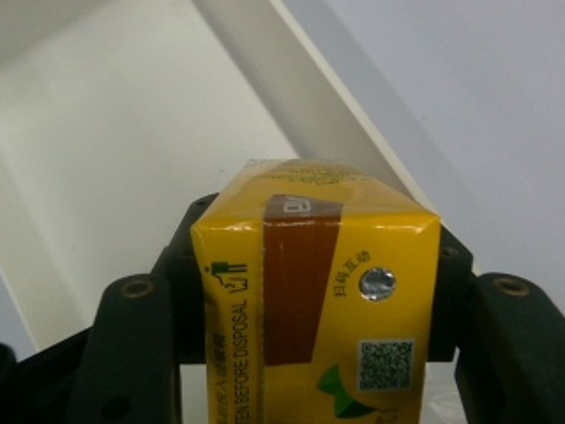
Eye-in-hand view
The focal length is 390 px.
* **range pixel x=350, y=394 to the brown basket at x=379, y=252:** not in frame
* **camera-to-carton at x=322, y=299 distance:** 7.0 centimetres
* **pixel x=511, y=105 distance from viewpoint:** 24.1 centimetres
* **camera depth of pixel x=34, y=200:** 25.4 centimetres
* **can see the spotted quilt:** 0
